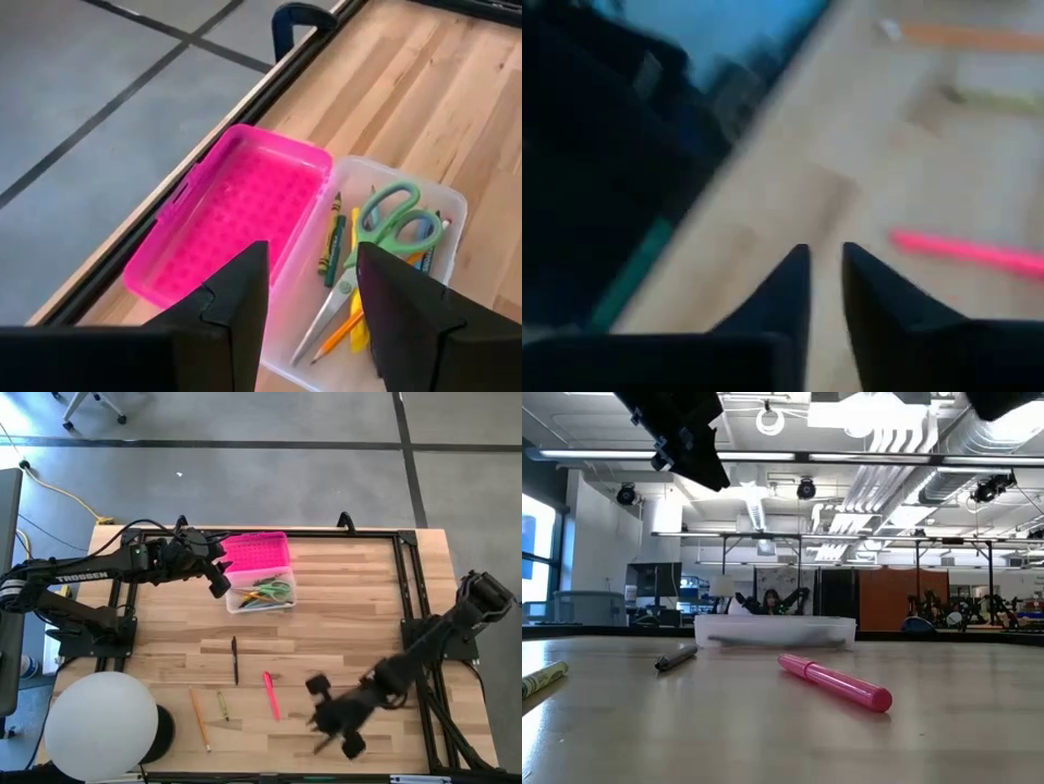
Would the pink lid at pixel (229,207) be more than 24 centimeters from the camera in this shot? Yep
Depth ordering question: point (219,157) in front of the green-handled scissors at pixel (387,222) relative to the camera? Nope
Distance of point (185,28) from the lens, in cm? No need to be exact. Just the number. 225
